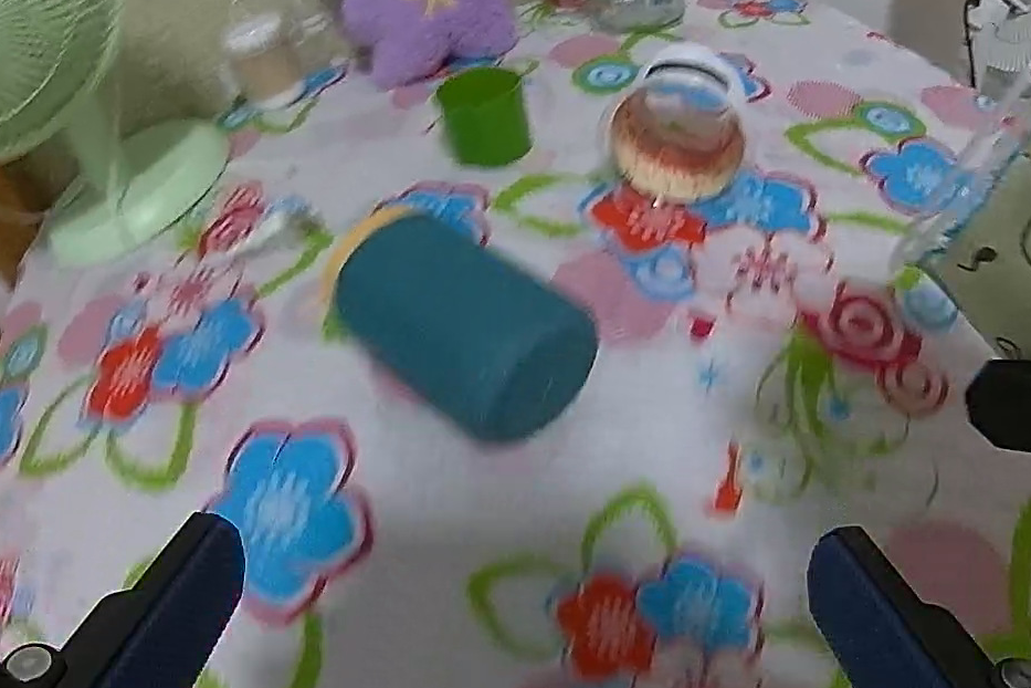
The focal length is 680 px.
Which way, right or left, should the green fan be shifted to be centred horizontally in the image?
right

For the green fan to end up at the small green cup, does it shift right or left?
right

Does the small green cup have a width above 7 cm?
no

